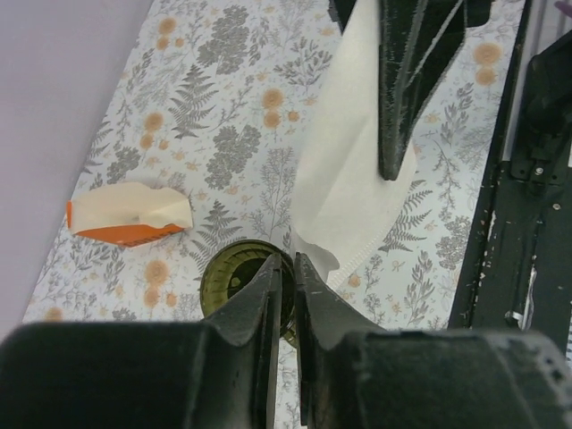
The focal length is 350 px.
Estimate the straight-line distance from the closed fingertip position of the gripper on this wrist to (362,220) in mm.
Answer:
41

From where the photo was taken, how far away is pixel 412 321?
49.6cm

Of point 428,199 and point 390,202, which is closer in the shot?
point 390,202

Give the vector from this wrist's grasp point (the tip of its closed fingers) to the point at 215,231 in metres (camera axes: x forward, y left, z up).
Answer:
(0.445, 0.126, -0.008)

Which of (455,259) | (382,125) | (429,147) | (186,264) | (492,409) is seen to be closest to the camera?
(492,409)

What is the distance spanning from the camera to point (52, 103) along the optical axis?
0.610 meters

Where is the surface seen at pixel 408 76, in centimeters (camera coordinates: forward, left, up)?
(14.2, -4.8, 5.7)

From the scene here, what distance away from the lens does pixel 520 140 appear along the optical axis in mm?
506

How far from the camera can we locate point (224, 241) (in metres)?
0.587

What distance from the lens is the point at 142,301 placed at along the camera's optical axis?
1.963 feet

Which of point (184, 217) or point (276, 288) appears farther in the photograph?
point (184, 217)

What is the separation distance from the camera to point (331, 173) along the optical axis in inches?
5.44

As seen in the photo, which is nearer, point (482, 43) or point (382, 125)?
point (382, 125)

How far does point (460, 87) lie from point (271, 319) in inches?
23.10

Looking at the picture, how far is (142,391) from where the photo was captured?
0.030 m

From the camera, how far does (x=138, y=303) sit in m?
0.599

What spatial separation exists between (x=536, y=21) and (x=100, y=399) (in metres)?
0.727

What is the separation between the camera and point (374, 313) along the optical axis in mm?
509

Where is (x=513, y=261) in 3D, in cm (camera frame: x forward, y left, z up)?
(47.9, -30.7, -6.3)

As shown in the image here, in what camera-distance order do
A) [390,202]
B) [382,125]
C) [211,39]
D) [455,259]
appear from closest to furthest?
[382,125] → [390,202] → [455,259] → [211,39]

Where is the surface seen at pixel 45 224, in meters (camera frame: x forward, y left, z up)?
(0.651, 0.463, -0.017)

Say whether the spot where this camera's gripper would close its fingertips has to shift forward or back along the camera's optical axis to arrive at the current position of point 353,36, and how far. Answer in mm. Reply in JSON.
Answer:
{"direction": "back", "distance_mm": 22}

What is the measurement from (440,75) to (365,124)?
0.176ft

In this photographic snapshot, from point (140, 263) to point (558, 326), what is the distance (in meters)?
0.636

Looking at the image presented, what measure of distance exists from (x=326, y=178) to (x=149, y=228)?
1.543 ft

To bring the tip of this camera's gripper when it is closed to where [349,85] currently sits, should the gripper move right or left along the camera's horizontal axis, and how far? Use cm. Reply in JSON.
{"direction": "right", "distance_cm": 2.4}

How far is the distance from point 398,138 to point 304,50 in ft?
1.806
